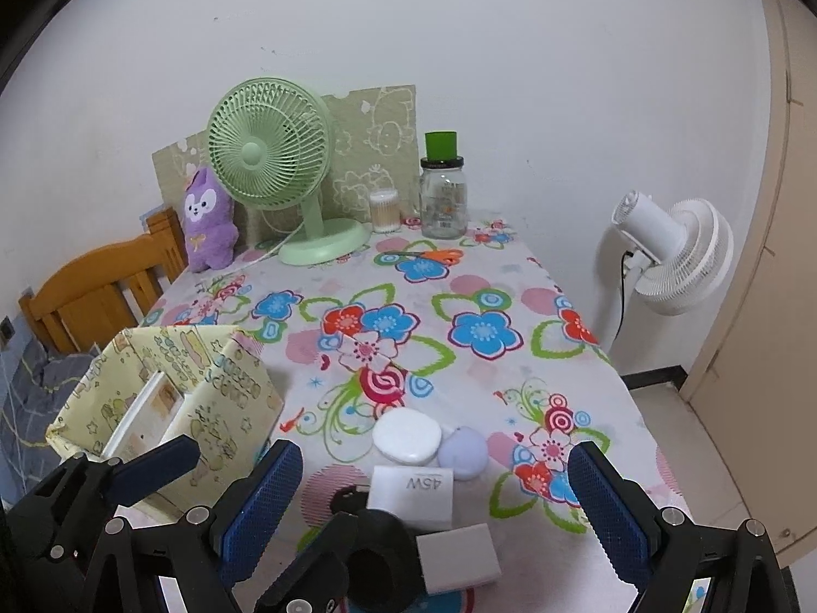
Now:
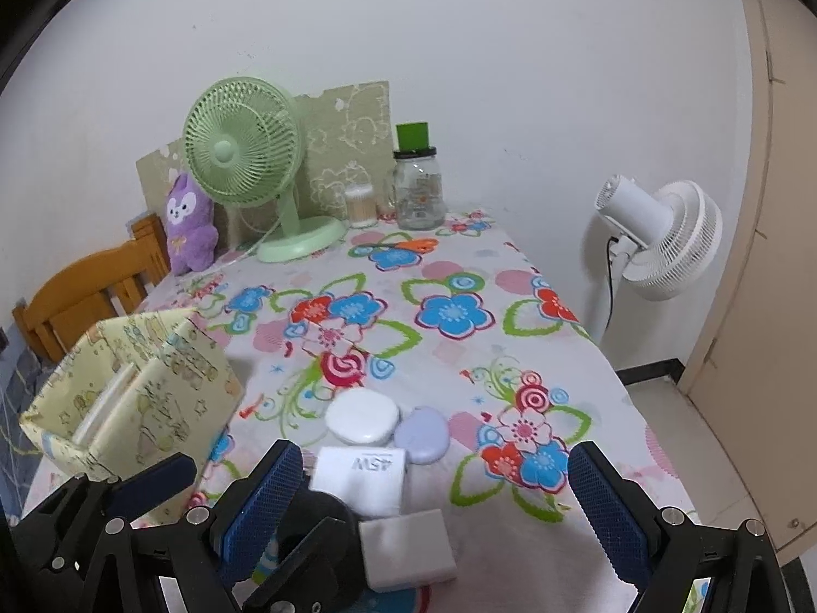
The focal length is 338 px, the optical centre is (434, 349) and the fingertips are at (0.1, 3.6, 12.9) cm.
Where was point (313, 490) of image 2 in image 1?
[371, 508]
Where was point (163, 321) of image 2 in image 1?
[201, 336]
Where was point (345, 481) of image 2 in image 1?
[400, 499]
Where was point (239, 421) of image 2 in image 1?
[280, 434]
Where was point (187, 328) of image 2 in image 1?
[232, 348]
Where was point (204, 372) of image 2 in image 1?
[249, 390]
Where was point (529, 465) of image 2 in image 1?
[557, 482]
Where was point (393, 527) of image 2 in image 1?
[444, 539]
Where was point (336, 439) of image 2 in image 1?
[383, 457]
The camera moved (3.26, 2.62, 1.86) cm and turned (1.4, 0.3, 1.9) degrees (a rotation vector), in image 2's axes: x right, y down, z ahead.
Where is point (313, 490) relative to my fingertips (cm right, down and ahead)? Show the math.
Match in image 1: (371, 508)
Lens distortion: too large to triangulate
Depth ≈ 17.8 cm
Right of the camera ≈ -7.1 cm
Down from the camera ≈ 8.3 cm
From the fingertips = (right, down, depth) - fingertips = (-7.1, 8.3, 17.8) - (0.1, 3.6, 12.9) = (-7.2, 4.7, 4.9) cm
Between the fingers? no
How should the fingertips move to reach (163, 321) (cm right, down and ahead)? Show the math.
Match in image 1: (201, 336)
Lens distortion: too large to triangulate
Depth ≈ 22.5 cm
Right of the camera ≈ -23.8 cm
Down from the camera ≈ -2.5 cm
From the fingertips = (right, down, depth) - fingertips = (-23.8, -2.5, 22.5) - (0.1, 3.6, 12.9) = (-23.9, -6.1, 9.6) cm
Between the fingers? no
